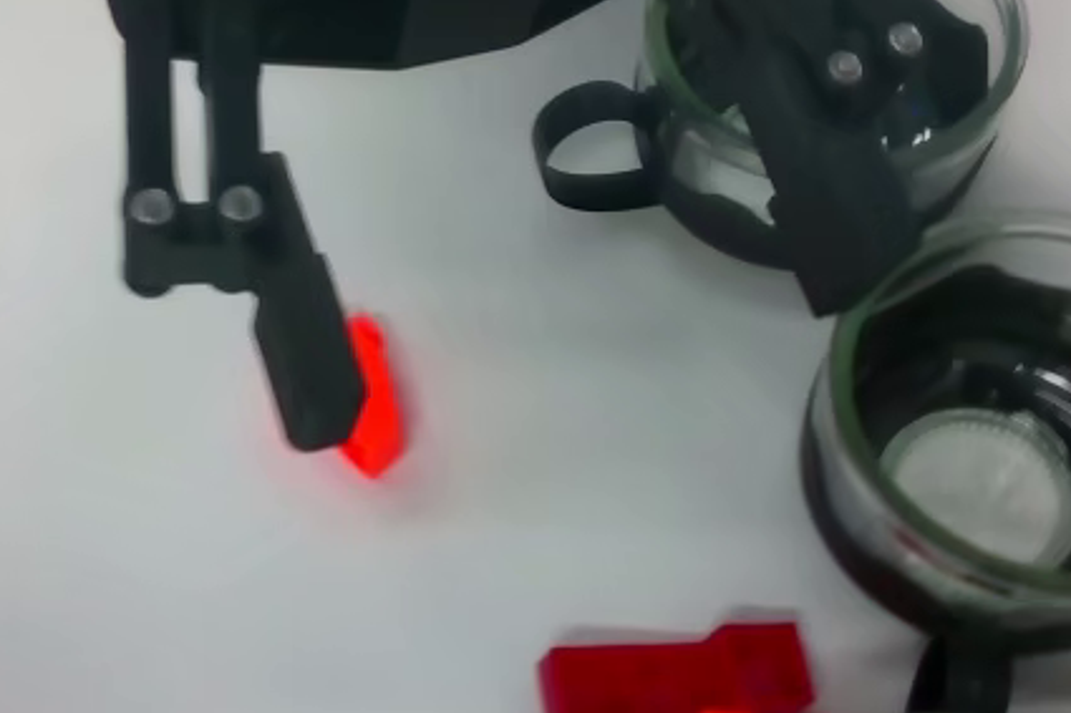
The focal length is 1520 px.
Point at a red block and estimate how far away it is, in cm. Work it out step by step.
Position in the image: (749, 668)
Endpoints: (542, 701), (806, 666)
Apparent span = √((806 − 542)² + (701 − 666)²) = 266 px
Physical span ≈ 4.9 cm
Depth = focal length × physical span ÷ apparent span = 1520 × 4.9 ÷ 266 = 28.0 cm
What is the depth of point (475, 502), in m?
0.311
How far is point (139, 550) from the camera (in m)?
0.311
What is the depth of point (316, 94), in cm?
36.4
